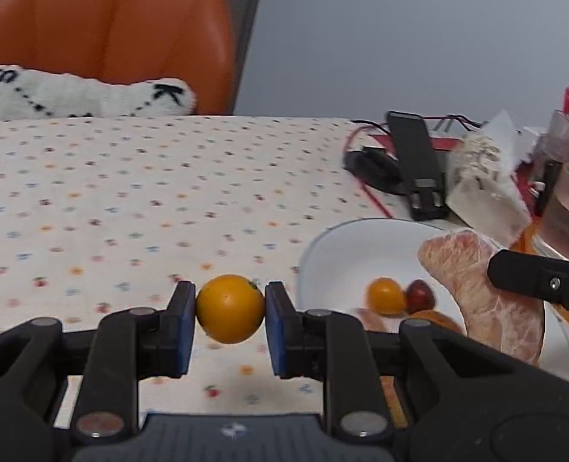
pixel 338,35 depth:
129.3 centimetres.
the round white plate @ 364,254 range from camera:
31.7 centimetres.
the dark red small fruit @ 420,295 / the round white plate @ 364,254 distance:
5.0 centimetres.
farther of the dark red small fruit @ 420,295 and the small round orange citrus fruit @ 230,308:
The dark red small fruit.
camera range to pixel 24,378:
6.7 centimetres.
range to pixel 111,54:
69.8 centimetres.
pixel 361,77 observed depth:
123.6 centimetres.
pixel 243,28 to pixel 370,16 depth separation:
52.4 centimetres.
